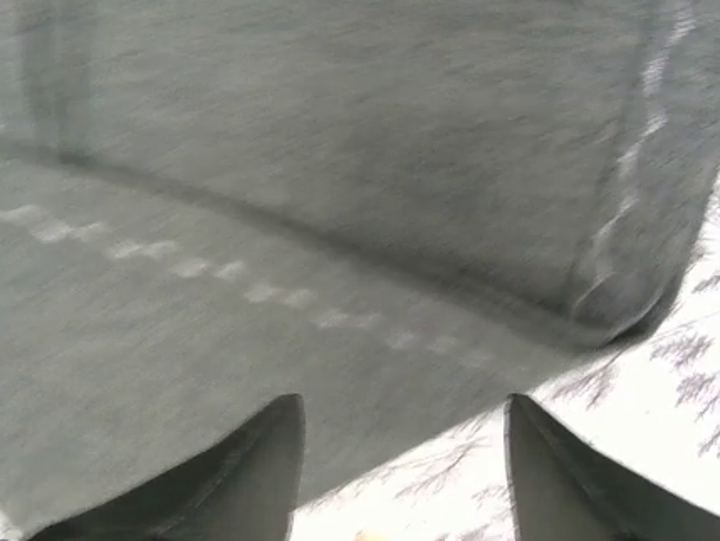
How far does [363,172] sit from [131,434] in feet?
0.40

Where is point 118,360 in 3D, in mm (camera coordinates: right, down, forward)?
(-81, 31, 227)

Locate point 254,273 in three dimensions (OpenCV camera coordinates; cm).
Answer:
(-3.4, 0.1, 21.8)

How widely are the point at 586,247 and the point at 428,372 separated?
0.07m

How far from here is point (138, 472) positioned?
0.773ft

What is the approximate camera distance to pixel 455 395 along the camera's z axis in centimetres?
22.3

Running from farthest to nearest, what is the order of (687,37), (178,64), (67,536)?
(178,64)
(687,37)
(67,536)

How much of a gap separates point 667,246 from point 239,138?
0.13 metres

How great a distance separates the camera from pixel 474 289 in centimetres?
20.7

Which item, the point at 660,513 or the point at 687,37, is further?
the point at 687,37

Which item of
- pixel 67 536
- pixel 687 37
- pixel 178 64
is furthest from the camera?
pixel 178 64

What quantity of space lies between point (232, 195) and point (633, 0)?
0.12m

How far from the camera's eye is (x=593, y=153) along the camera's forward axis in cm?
18.5

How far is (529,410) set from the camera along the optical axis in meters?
0.12

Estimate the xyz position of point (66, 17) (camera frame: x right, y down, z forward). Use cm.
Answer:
(-8.2, -7.1, 19.7)

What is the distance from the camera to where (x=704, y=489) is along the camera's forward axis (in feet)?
0.73

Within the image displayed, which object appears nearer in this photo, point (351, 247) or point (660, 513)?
point (660, 513)

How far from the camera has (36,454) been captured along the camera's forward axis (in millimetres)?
236

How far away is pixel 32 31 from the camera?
20.0cm

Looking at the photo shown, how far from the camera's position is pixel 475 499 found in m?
0.24

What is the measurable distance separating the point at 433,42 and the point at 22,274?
0.15 meters

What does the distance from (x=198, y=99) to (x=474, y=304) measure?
10.3 cm
